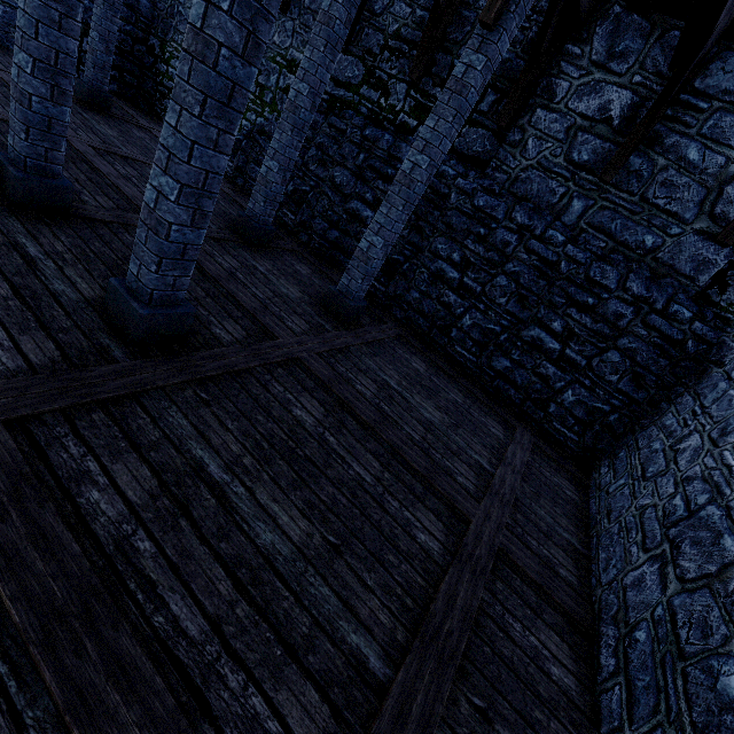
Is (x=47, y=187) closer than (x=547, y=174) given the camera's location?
Yes

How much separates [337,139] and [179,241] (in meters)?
6.60

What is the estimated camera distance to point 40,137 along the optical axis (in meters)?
3.82

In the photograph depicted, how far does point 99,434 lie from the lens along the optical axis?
2.46 metres

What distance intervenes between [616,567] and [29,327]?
579 centimetres

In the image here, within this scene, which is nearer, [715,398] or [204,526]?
[204,526]

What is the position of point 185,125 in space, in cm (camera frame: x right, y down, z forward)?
(-127, -168, 256)

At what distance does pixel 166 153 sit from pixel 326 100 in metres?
7.31

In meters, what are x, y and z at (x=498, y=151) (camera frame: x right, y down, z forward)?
(2.41, -3.95, 6.73)

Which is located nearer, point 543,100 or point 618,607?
point 618,607

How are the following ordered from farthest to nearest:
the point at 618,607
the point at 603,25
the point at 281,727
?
the point at 603,25 → the point at 618,607 → the point at 281,727

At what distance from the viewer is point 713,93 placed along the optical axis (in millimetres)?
5246

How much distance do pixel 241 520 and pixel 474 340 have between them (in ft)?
18.5

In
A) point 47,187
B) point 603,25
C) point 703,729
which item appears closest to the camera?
point 703,729

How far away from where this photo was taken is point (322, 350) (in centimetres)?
491

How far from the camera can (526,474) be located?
16.9ft

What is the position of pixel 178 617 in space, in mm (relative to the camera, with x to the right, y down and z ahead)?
(-976, 1297, 1899)

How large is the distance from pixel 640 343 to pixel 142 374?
6.80m

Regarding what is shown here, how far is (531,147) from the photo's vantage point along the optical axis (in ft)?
21.2

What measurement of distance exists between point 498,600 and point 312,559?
67.1 inches

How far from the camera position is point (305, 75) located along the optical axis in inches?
224

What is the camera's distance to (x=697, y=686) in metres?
2.25

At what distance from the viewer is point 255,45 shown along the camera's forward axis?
246cm
